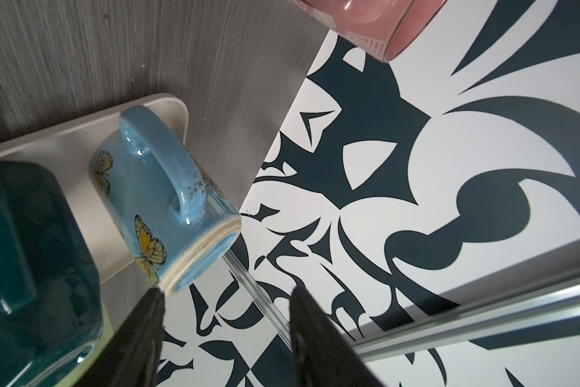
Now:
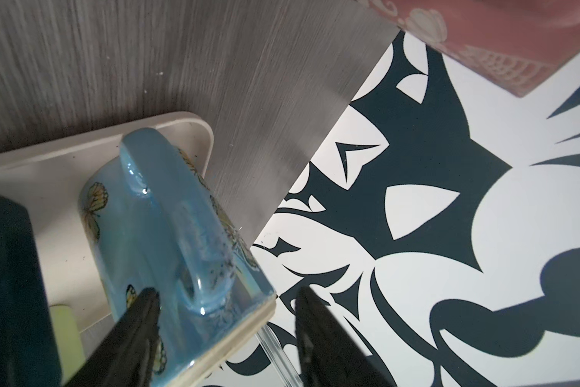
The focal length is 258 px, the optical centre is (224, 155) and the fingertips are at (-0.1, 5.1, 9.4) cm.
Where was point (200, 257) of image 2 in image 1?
[182, 184]
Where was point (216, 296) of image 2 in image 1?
[195, 208]
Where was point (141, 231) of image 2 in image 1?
[141, 179]
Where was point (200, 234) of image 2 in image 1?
[182, 171]
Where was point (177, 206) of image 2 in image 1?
[166, 157]
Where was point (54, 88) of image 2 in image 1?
[70, 83]
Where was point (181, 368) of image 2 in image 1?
[176, 257]
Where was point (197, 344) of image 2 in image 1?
[185, 240]
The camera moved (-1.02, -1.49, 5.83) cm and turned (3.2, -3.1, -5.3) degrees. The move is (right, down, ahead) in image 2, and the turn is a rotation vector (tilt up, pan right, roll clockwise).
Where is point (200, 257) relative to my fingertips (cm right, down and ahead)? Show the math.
In image 1: (182, 184)
Lens distortion: small
Without the rotation = (182, 184) rotated by (-3.2, 3.1, 5.3) degrees = (193, 195)
Shift in y = 195 - 257 = -62 px
Pixels from centre = 195 - 155 = 40 px
Depth = (focal length * move down - pixels from centre * move ahead) / shift = (258 * (-1.49) - 40 * 5.83) / (-62) = (-384.42 - 233.2) / (-62) = -617.62 / (-62) = 10.0 cm
Right of the camera ~ -0.9 cm
Down from the camera ~ 3.7 cm
From the fingertips = (right, down, depth) - fingertips = (-0.9, 3.7, 10.0) - (-0.1, 5.1, 9.4) = (-0.8, -1.4, 0.6) cm
Would closing now pinch that exact spot? maybe
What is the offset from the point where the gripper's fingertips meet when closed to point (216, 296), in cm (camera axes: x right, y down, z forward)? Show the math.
In image 1: (195, 208)
Lens distortion: small
Without the rotation = (195, 208) rotated by (-3.2, 3.1, 5.3) degrees = (203, 221)
Shift in y = 221 - 296 = -75 px
Pixels from centre = 221 - 155 = 66 px
Depth = (focal length * move down - pixels from centre * move ahead) / shift = (258 * (-1.49) - 66 * 5.83) / (-75) = (-384.42 - 384.78) / (-75) = -769.2 / (-75) = 10.3 cm
Right of the camera ~ -0.3 cm
Down from the camera ~ 5.3 cm
From the fingertips = (right, down, depth) - fingertips = (-0.3, 5.3, 10.3) - (-0.1, 5.1, 9.4) = (-0.2, 0.2, 0.9) cm
Would closing now pinch that exact spot? maybe
